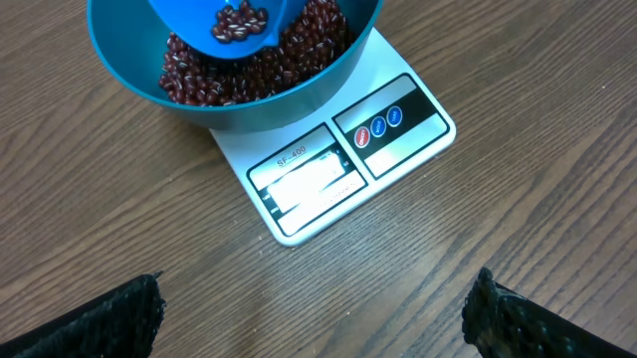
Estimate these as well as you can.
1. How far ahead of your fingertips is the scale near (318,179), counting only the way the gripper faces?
Approximately 133 mm
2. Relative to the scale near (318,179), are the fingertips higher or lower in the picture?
Lower
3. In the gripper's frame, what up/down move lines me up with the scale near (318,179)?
Down by 27 mm
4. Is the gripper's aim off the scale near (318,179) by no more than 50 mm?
Yes
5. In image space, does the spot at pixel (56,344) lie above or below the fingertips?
Below
